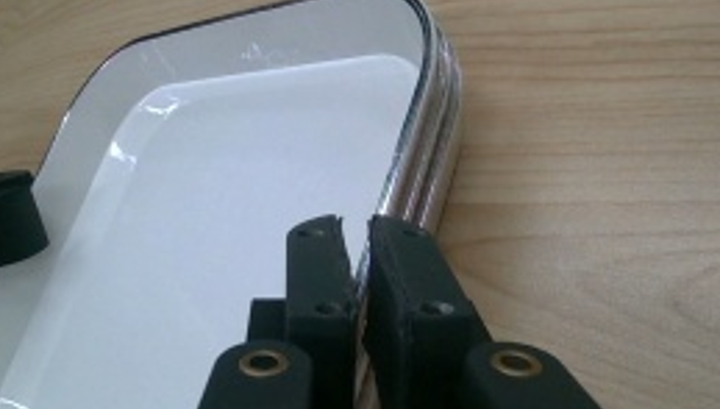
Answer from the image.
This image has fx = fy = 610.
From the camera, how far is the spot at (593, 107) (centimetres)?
14
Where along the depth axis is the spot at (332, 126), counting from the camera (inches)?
7
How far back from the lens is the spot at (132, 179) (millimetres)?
210
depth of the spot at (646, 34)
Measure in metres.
0.14
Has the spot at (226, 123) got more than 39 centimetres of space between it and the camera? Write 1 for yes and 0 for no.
0
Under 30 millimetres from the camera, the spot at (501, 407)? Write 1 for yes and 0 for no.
0
